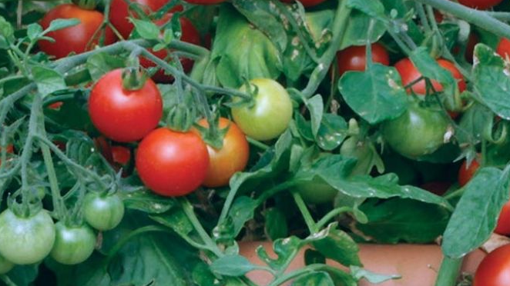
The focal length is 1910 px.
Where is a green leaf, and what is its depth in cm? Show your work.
Location: (478, 211)
Opposite edges: (449, 256), (508, 166)
Apparent size = √((508 - 449)² + (256 - 166)²) = 108 px
True size ≈ 3.6 cm
Distance = focal length × true size / apparent size = 1910 × 3.6 / 108 = 63.7 cm
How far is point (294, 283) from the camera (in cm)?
62.9
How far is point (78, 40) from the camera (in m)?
0.74
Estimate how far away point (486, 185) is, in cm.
65.3
